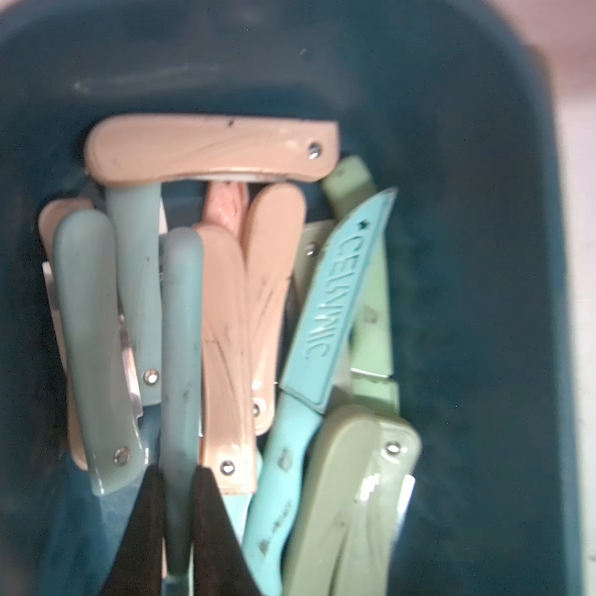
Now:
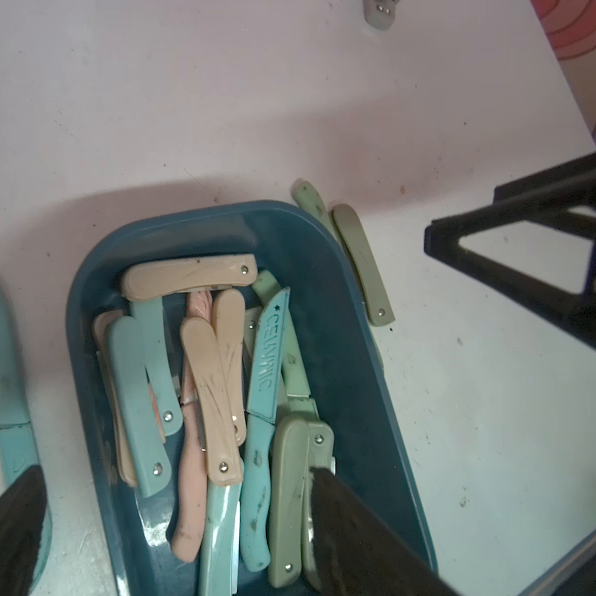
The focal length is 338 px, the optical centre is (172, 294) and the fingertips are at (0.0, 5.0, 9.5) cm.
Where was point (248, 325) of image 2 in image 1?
[305, 251]
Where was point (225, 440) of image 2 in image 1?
[236, 430]
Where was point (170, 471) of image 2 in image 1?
[142, 462]
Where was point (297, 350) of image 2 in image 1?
[385, 301]
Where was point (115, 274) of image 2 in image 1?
[79, 133]
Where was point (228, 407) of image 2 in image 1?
[248, 378]
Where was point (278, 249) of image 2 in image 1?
[383, 120]
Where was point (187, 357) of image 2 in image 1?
[189, 291]
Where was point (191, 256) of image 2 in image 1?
[218, 113]
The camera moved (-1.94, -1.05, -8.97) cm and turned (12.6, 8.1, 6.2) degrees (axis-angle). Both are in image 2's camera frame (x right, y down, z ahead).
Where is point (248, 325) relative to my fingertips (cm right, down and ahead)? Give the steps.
Match in image 1: (305, 251)
Lens distortion: small, but non-square pixels can throw off triangulation
Depth ≈ 23.7 cm
Right of the camera ≈ 5.4 cm
Down from the camera ≈ 2.0 cm
From the fingertips = (right, down, depth) - fingertips = (5.4, 2.0, 23.7) - (0.0, 5.0, 9.5) = (5.4, -3.0, 14.2) cm
Would closing now pinch that exact spot? no
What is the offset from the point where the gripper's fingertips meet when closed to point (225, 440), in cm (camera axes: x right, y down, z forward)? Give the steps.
Match in image 1: (236, 430)
Lens distortion: small
Corrected for the turn = (236, 430) rotated by (-12.6, -8.1, -6.2) degrees = (212, 516)
Shift in y = 516 - 440 = 76 px
Pixels from centre = 516 - 294 = 222 px
Depth = (focal length * move down - pixels from centre * move ahead) / shift = (338 * (-1.05) - 222 * (-8.97)) / 76 = (-354.9 - (-1991.34)) / 76 = 1636.44 / 76 = 21.5 cm
Right of the camera ≈ 3.4 cm
Down from the camera ≈ 8.8 cm
From the fingertips = (right, down, depth) - fingertips = (3.4, 8.8, 21.5) - (0.0, 5.0, 9.5) = (3.4, 3.8, 12.0) cm
Would closing now pinch that exact spot? no
